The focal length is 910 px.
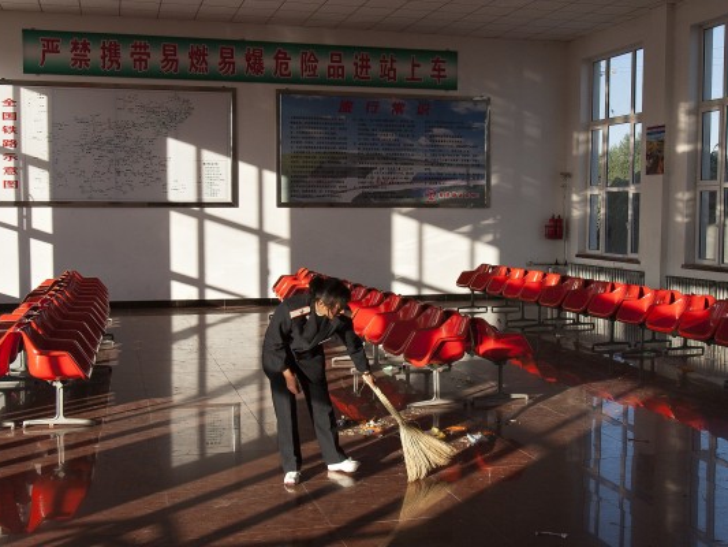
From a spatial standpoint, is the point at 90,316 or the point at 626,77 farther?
the point at 626,77

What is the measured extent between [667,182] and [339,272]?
197 inches

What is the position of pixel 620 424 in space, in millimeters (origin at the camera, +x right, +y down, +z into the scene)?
(1740, 1023, 6202)

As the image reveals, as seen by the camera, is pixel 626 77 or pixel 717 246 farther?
pixel 626 77

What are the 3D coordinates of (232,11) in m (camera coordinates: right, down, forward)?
(-1.83, -3.66, 12.69)

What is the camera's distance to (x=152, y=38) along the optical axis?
13023 mm

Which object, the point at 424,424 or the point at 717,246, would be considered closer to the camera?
the point at 424,424

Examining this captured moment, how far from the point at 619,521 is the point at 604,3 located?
9.61 meters

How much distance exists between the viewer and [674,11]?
12055mm

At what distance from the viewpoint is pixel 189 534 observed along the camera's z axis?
13.3 feet

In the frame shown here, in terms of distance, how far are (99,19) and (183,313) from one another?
435 cm

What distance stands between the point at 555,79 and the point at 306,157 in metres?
4.42

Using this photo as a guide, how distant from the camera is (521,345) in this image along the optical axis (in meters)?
6.77

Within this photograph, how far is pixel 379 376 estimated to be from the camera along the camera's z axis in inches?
314

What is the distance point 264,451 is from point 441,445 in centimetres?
108

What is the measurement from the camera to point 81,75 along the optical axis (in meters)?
12.8

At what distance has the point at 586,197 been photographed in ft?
48.3

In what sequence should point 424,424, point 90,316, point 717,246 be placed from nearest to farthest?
1. point 424,424
2. point 90,316
3. point 717,246

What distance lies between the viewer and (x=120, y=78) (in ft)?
42.5

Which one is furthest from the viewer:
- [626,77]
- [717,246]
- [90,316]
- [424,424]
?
[626,77]

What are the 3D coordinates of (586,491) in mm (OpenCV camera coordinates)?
(1143, 1119, 4698)

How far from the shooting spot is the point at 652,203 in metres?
12.4

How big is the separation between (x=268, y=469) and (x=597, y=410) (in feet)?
8.87
